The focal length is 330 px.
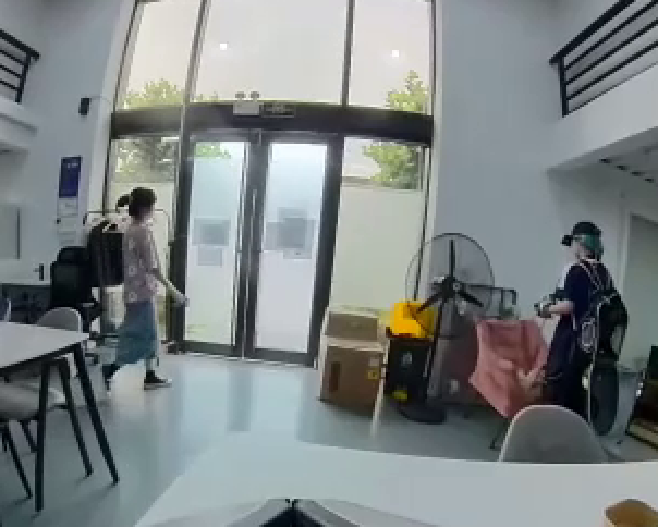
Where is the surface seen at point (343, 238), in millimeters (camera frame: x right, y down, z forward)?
(145, -259, 3423)

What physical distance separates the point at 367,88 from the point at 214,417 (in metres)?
3.464

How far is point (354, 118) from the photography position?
3390 mm

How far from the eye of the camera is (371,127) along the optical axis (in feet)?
11.146

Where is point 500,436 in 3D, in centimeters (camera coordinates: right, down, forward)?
(138.2, 129.2, 220.8)

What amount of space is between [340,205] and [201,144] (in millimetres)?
1630

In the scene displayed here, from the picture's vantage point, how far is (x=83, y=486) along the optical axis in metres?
1.025

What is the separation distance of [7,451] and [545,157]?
192.86 inches

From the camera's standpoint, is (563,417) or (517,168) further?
(517,168)

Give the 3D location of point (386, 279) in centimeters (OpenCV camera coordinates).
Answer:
(59.9, 16.1, 341.9)

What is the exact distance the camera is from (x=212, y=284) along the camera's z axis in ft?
11.113

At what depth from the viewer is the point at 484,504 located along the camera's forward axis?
38.5cm

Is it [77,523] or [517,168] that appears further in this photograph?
[517,168]

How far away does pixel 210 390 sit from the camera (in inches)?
95.81

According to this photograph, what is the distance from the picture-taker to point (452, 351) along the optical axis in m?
2.712

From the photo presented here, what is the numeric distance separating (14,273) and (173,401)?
2.726 meters

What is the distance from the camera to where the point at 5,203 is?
2.794m

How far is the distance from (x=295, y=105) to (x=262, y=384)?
280.5 cm

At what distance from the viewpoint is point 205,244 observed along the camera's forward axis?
11.127ft

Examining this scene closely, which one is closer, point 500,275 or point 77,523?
point 77,523

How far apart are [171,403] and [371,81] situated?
3632mm

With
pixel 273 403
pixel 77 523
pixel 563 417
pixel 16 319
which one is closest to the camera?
pixel 563 417

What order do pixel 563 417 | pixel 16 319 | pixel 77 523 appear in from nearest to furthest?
pixel 563 417
pixel 77 523
pixel 16 319
